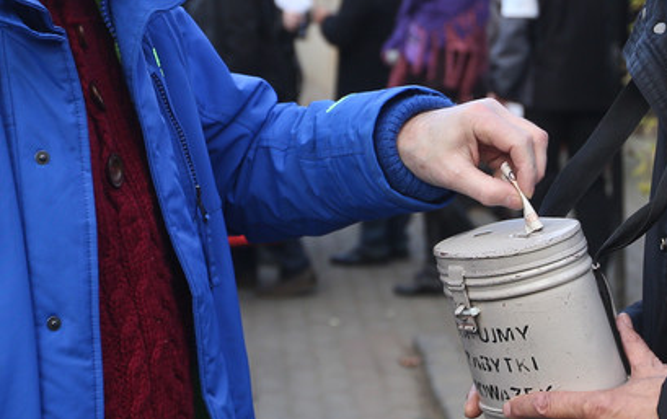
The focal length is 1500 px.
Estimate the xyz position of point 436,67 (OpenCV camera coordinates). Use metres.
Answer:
(0.59, -0.82, 8.61)

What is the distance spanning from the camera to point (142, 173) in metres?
2.09

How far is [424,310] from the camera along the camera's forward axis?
845 centimetres

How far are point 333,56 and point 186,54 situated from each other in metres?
13.2

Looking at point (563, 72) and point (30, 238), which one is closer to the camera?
point (30, 238)

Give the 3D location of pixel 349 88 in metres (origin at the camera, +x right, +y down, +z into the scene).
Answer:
(0.10, -0.76, 9.45)

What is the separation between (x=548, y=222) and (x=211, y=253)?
0.51 metres

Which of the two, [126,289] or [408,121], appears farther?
[408,121]

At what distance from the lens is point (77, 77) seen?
1.92m

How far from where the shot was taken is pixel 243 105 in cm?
256

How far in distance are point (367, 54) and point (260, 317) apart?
1870 millimetres

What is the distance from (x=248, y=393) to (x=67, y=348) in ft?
1.59

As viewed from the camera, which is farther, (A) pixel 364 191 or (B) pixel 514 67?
(B) pixel 514 67

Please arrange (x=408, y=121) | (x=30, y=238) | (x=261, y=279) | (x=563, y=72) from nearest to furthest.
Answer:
1. (x=30, y=238)
2. (x=408, y=121)
3. (x=563, y=72)
4. (x=261, y=279)

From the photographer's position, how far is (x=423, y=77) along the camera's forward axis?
340 inches

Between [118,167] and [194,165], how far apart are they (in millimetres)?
223

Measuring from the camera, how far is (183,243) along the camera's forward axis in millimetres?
2044

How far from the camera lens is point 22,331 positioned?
182 cm

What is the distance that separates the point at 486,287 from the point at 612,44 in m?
5.97

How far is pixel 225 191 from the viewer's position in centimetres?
255

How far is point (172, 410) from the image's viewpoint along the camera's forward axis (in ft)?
6.78

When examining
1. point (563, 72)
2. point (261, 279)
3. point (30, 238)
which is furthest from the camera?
point (261, 279)

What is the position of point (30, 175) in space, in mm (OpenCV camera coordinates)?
(-368, -42, 1851)
